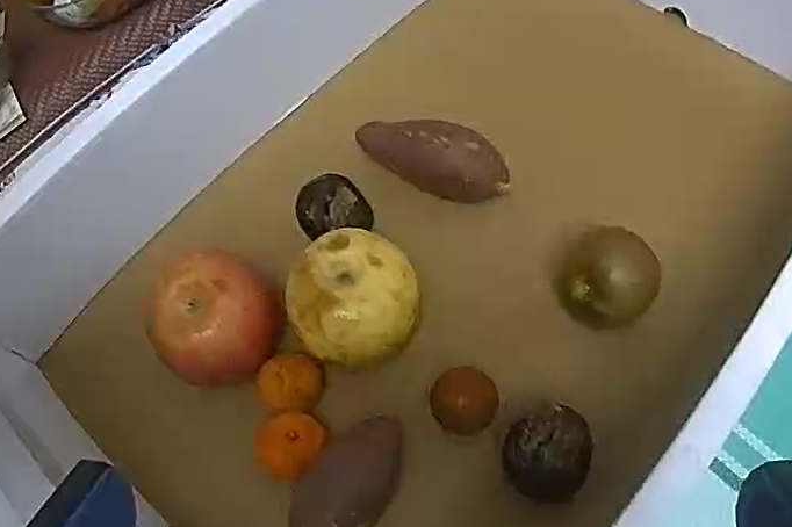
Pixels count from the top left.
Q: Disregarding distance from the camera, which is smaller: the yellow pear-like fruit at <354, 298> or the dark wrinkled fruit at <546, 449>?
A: dark wrinkled fruit
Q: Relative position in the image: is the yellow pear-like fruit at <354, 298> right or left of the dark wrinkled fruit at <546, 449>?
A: left
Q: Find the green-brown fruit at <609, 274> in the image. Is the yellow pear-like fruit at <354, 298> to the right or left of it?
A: left
